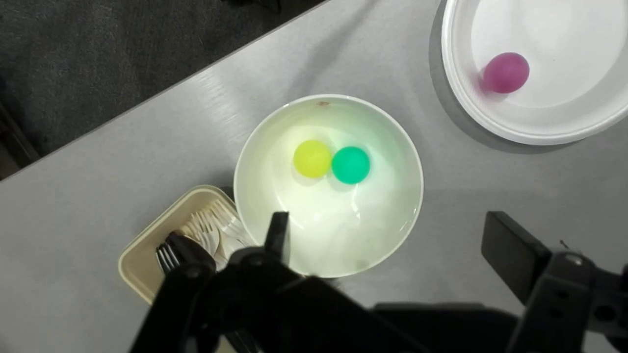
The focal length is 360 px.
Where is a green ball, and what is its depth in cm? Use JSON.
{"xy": [351, 165], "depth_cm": 36.2}
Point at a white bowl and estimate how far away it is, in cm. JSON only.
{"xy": [334, 221], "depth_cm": 40.0}
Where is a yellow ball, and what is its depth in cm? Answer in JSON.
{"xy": [312, 158], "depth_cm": 36.6}
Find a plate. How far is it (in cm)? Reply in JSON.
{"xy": [568, 88], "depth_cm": 37.8}
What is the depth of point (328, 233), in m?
0.397
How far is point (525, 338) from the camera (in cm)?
7.5
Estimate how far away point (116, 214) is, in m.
0.424
